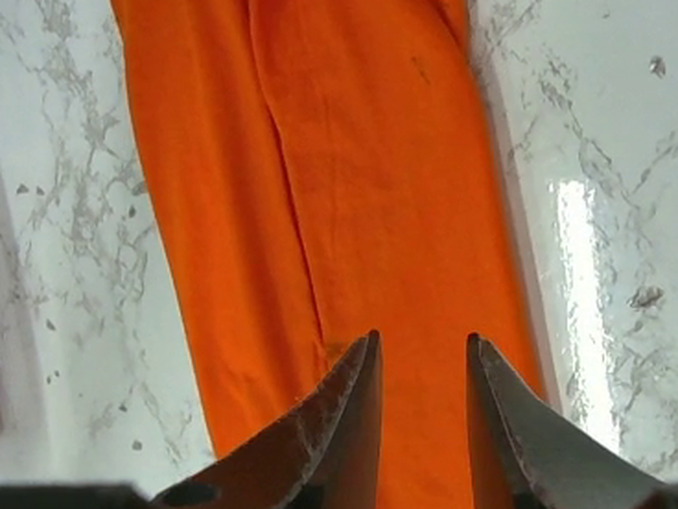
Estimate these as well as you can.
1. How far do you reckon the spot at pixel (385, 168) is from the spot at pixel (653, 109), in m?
Looks like 0.112 metres.
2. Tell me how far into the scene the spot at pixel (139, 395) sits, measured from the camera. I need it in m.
Its depth is about 0.461 metres.
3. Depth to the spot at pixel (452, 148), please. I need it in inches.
That's 11.2 inches.
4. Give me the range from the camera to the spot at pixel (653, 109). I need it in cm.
Depth: 24.3 centimetres.
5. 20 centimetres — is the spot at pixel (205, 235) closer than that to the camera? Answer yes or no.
no
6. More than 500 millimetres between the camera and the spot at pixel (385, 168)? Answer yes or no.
no
